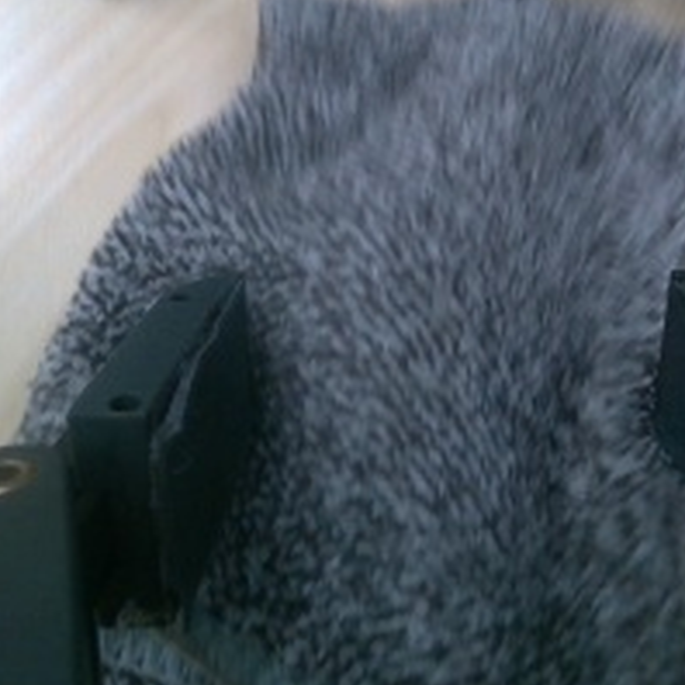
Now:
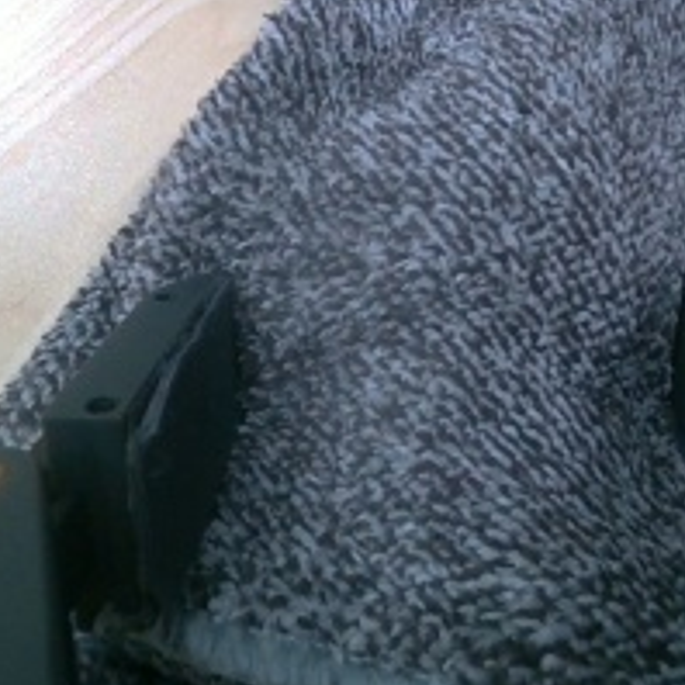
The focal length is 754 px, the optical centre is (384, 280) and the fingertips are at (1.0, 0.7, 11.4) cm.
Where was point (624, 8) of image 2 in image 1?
[525, 77]
